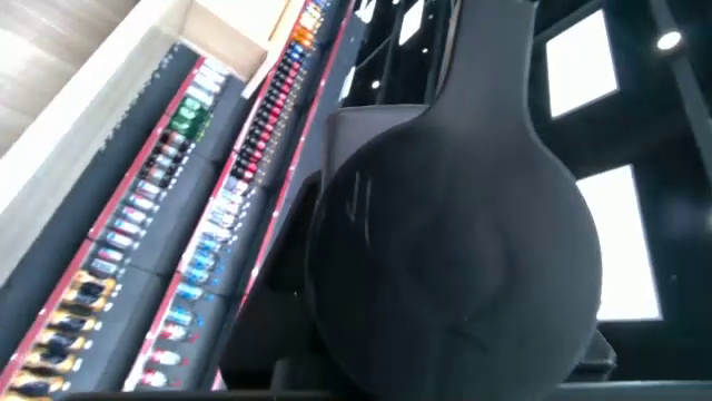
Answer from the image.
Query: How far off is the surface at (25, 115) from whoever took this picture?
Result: It's roughly 49.5cm from the lens.
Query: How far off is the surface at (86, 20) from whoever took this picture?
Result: It's roughly 59.8cm from the lens.
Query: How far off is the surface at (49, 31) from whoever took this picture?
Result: It's roughly 55.8cm from the lens.
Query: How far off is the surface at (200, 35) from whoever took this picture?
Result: It's roughly 69.5cm from the lens.
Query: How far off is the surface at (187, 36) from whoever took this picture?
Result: It's roughly 70.1cm from the lens.
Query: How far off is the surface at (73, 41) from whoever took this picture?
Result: It's roughly 57.5cm from the lens.
